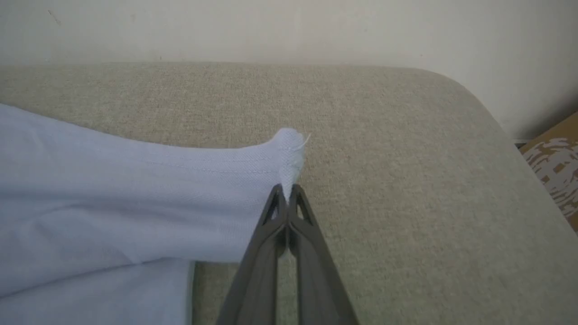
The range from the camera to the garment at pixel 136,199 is 149 millimetres.
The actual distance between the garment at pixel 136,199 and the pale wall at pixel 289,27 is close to 307 millimetres.
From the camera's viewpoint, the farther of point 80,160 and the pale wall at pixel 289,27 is the pale wall at pixel 289,27.
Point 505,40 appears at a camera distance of 375 millimetres.
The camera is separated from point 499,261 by 158 millimetres.
